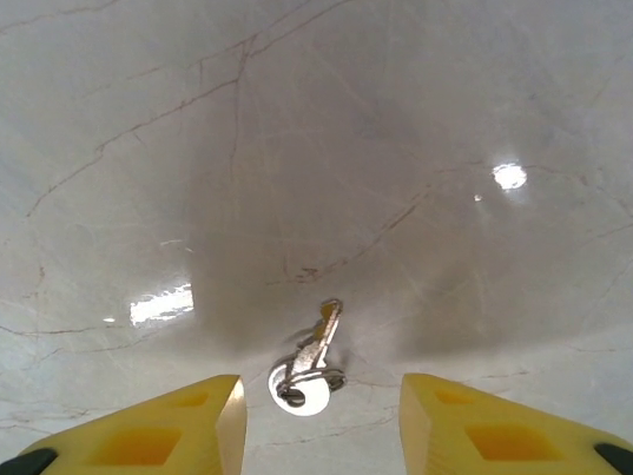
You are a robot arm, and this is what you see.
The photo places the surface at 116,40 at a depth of 7.4 centimeters.
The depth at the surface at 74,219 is 8.9 centimeters.
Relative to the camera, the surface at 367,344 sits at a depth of 10.1 centimeters.
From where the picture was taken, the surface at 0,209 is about 8.8 centimeters away.
